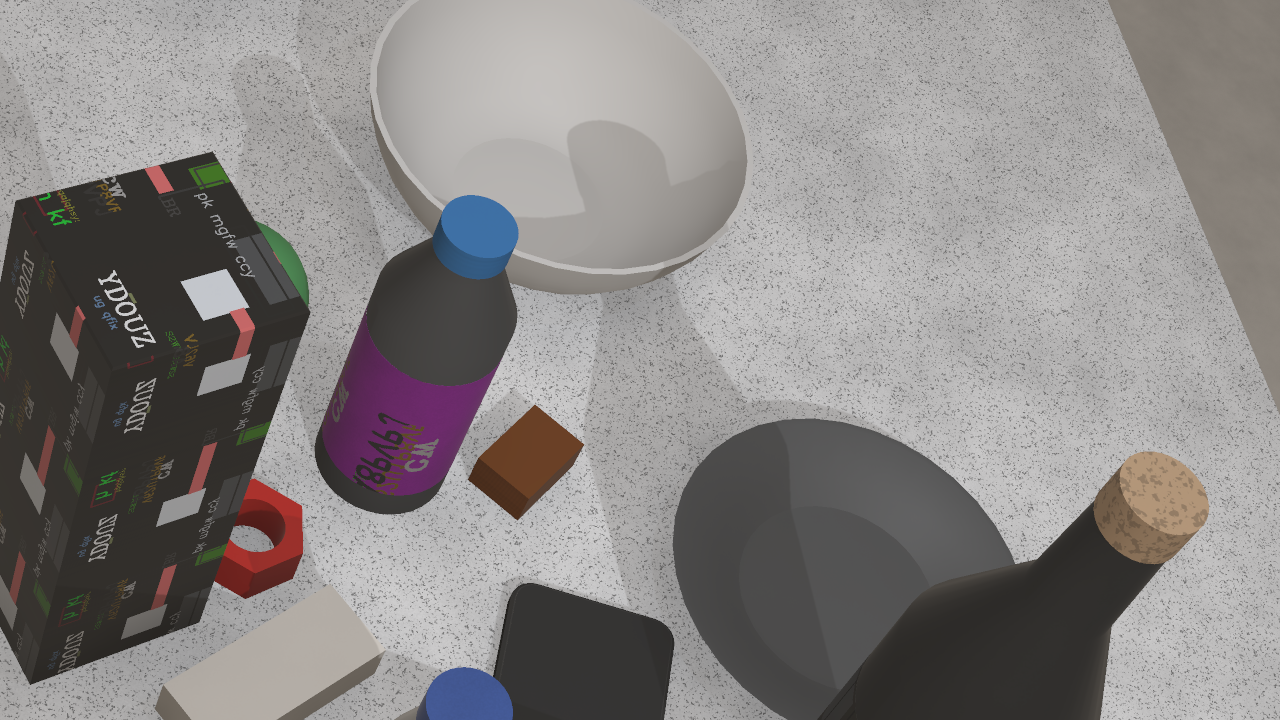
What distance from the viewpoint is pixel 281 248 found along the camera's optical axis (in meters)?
0.967

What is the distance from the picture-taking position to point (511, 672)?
947 mm

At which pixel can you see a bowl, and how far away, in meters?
(563, 133), 1.136 meters

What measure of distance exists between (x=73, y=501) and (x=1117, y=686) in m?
0.493

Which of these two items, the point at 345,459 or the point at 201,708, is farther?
the point at 345,459

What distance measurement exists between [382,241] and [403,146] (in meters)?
0.046

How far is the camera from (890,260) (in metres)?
1.167

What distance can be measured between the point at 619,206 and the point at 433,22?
0.404 feet

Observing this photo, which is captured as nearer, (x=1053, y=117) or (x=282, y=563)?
(x=282, y=563)

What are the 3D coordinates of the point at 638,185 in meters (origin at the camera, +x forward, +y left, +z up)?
(1.125, 0.001, 0.083)

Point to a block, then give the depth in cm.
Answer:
(279,666), 90.2 cm

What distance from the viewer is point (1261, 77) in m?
2.573

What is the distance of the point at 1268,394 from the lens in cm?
119.8

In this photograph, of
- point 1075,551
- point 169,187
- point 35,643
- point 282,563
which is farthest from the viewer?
point 282,563

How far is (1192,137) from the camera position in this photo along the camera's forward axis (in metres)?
2.473

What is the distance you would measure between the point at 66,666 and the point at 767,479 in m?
0.321

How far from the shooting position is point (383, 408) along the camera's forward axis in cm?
92.8

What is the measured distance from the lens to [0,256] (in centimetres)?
99.6

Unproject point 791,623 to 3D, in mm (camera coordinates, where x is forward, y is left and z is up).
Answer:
(1012, -65, -113)
